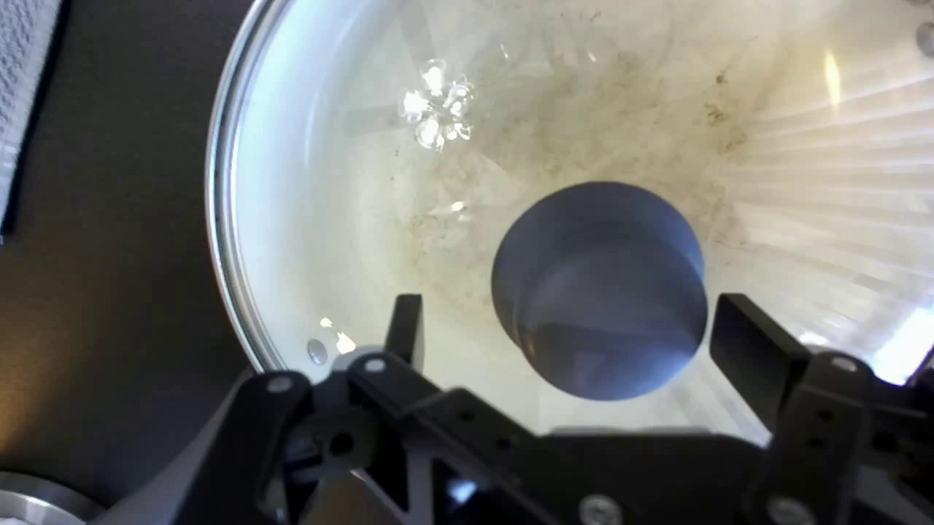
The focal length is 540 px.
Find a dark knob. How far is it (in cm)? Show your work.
Pixel: (600, 292)
Endpoints: (587, 182), (610, 401)
Apparent size = sqrt((610 - 587)^2 + (401 - 182)^2) = 220 px
Physical size: about 6.2 cm
Depth = focal length * physical size / apparent size = 540 * 6.2 / 220 = 15.2 cm
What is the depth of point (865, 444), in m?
0.087
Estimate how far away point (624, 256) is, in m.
0.140
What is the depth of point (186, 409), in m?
0.328
